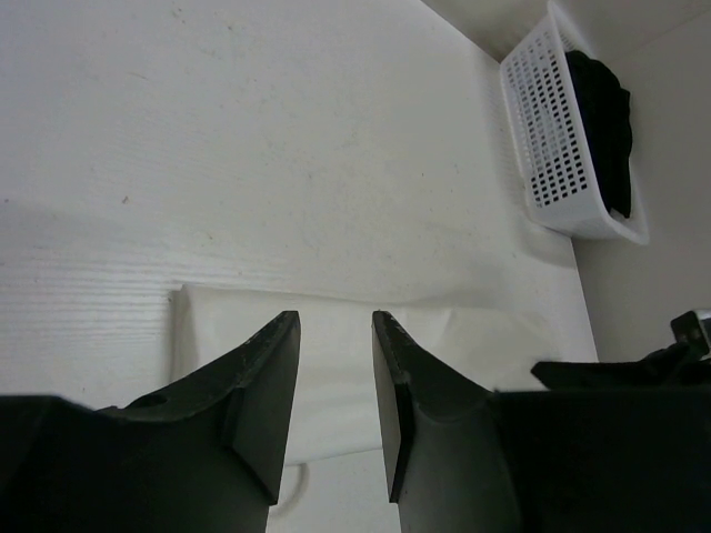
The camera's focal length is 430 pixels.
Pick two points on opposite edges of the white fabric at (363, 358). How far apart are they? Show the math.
Actual size: about 11.4 cm
Edge pixels: (357, 451), (368, 305)
Size in the image = sqrt((368 - 357)^2 + (451 - 305)^2) = 146 px
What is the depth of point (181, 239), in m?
0.269
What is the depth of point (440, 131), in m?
0.519
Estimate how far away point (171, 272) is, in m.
0.259
